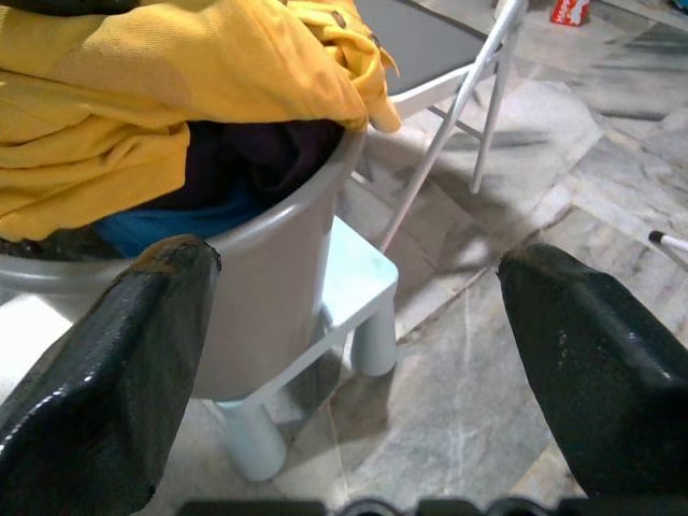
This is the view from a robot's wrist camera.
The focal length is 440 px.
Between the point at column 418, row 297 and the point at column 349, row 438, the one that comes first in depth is the point at column 349, row 438.
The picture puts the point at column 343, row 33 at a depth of 28.0 centimetres.
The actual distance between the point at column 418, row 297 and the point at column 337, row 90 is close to 72.2 centimetres.
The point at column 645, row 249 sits 104.5 centimetres from the camera.
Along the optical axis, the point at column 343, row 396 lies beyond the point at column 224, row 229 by 53.6 centimetres.
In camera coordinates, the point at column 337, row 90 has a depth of 26.4 centimetres.
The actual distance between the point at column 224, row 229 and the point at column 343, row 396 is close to 60.8 centimetres.
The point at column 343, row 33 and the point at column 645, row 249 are 106.2 centimetres apart.
